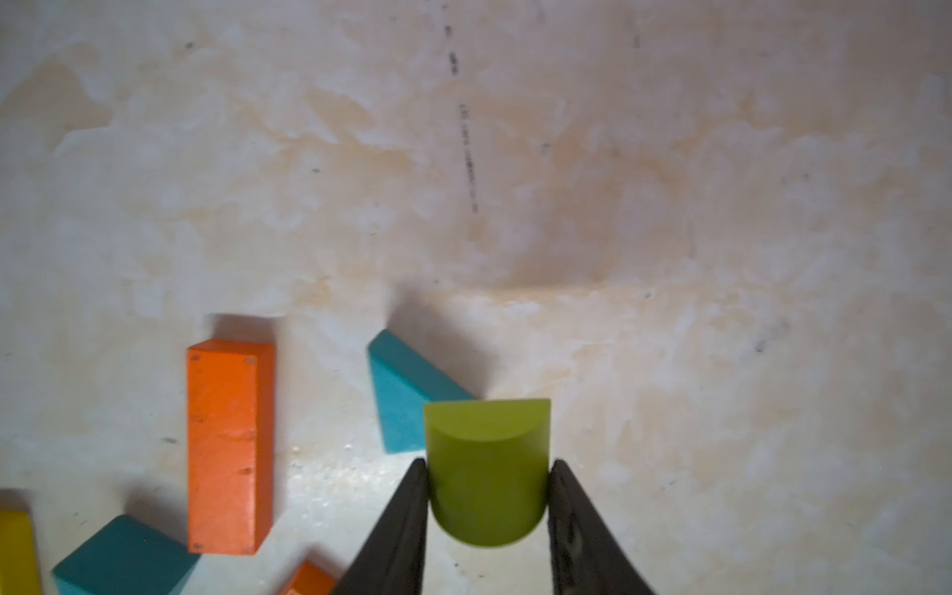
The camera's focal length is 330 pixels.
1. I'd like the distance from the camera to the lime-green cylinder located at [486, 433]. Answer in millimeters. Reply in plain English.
The lime-green cylinder located at [486, 433] sits about 86 millimeters away.
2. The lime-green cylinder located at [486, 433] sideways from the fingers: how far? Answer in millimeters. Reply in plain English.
About 2 millimeters to the right, I think.
